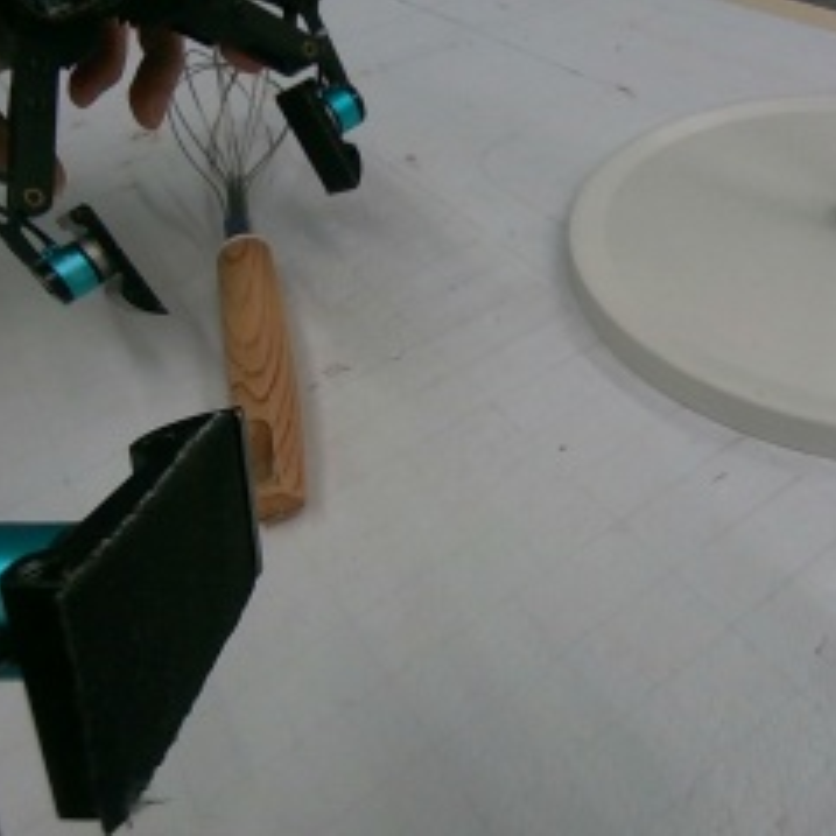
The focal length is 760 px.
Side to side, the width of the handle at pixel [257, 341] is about 1.9 centimetres.
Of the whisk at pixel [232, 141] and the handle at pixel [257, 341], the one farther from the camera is the whisk.
